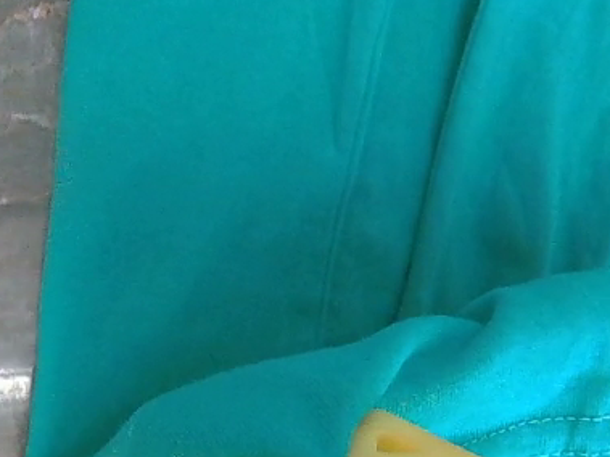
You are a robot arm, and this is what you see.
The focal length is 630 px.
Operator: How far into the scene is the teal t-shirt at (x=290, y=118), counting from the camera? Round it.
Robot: ~18 cm
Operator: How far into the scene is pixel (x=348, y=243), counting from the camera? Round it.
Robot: ~20 cm
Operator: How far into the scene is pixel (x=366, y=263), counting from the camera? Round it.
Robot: ~21 cm
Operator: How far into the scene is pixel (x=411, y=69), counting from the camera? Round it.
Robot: ~19 cm
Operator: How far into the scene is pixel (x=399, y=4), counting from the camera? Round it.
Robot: ~18 cm
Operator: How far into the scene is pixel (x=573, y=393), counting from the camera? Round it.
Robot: ~12 cm
